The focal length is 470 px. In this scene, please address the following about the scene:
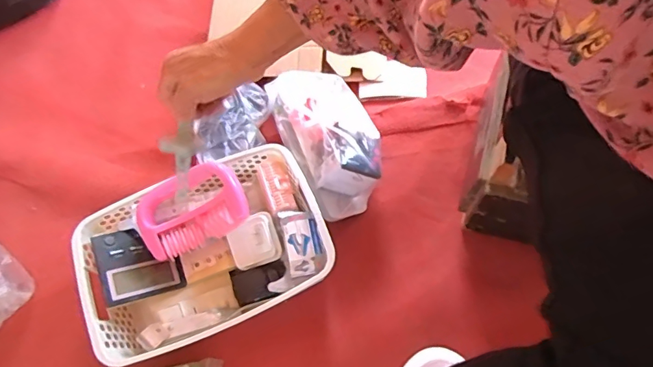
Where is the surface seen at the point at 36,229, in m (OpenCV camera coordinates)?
(-0.430, 0.069, 0.690)

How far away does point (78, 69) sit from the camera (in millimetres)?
775

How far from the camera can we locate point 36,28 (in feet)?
2.68

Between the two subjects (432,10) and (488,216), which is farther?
(488,216)

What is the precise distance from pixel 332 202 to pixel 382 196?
0.09 m

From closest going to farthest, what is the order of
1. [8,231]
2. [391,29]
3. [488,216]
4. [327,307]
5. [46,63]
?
[391,29] < [488,216] < [327,307] < [8,231] < [46,63]

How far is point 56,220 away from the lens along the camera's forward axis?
692 millimetres

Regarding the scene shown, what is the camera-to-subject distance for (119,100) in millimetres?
744

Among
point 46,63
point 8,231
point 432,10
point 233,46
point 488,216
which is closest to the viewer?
point 432,10

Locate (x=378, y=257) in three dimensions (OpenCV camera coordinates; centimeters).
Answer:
(7.2, 10.1, 63.7)

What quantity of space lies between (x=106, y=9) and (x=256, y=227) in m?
0.53

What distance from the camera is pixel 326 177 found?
1.982ft

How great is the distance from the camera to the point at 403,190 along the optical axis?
0.66 metres

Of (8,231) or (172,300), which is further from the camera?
(8,231)

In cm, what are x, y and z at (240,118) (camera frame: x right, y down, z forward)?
(-11.7, -8.9, 63.4)

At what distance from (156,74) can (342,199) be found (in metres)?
0.38

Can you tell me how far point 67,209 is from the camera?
695 millimetres

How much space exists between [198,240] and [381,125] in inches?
12.22

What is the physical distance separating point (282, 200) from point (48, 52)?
20.83 inches

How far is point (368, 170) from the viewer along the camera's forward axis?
1.947ft

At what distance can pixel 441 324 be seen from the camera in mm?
591

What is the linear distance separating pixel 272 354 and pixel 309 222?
0.603 ft
